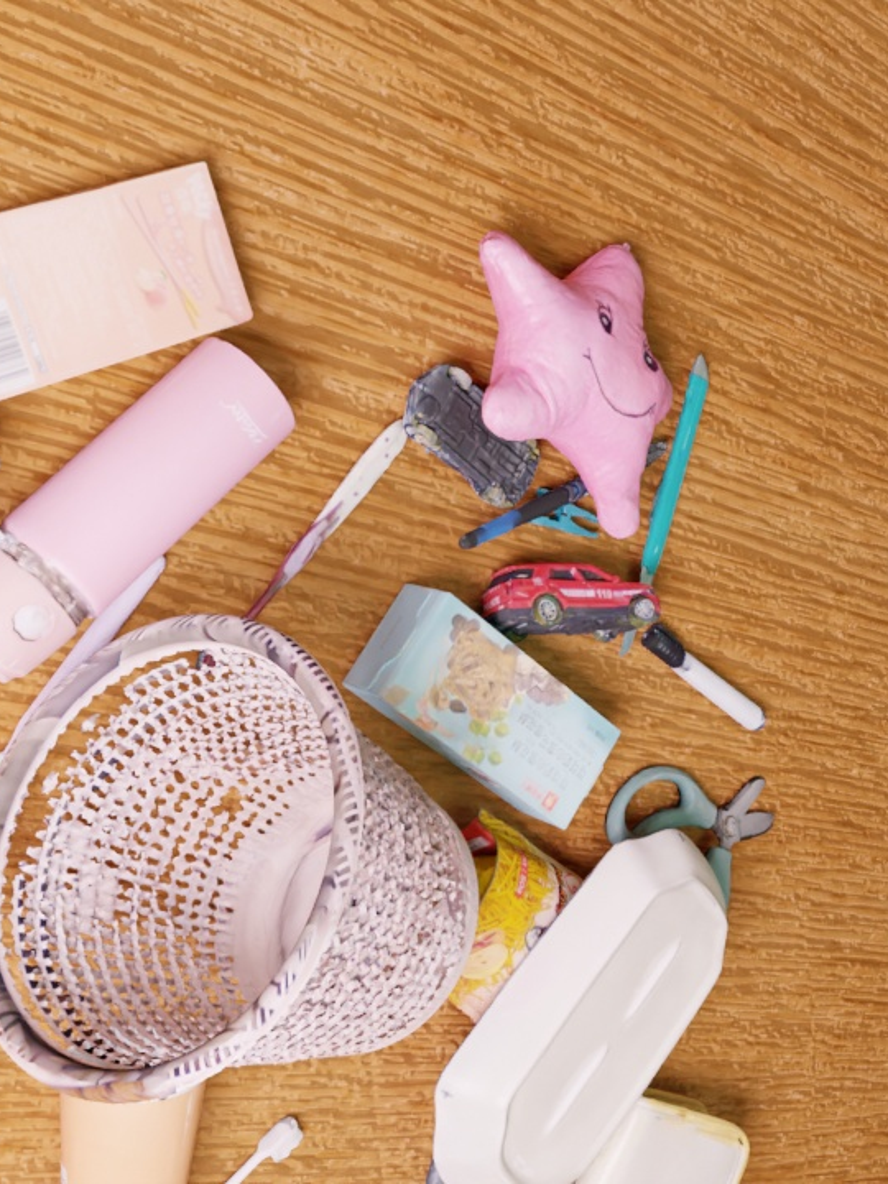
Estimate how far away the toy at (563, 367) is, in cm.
91.2
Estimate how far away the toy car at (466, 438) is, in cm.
90.0
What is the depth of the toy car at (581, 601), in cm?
95.2
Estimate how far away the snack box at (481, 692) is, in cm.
92.5
